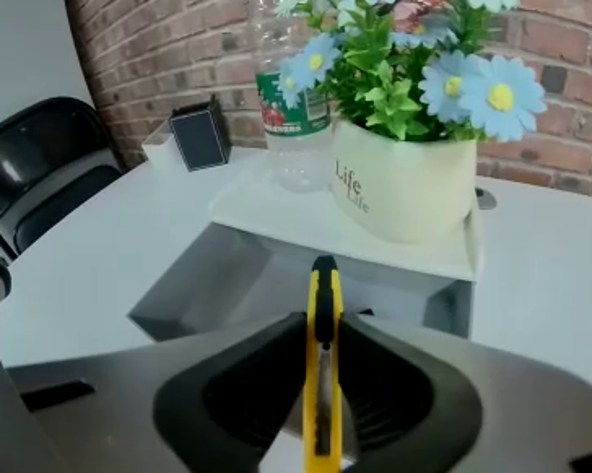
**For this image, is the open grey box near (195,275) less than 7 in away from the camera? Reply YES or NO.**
NO.

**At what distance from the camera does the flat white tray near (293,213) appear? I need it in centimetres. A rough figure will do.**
23 cm.

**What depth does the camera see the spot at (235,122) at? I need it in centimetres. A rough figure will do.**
51 cm.

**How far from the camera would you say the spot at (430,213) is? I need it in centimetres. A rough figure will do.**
15 cm.

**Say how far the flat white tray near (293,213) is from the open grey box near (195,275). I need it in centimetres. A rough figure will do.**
11 cm.

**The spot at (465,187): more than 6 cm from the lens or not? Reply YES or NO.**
YES.

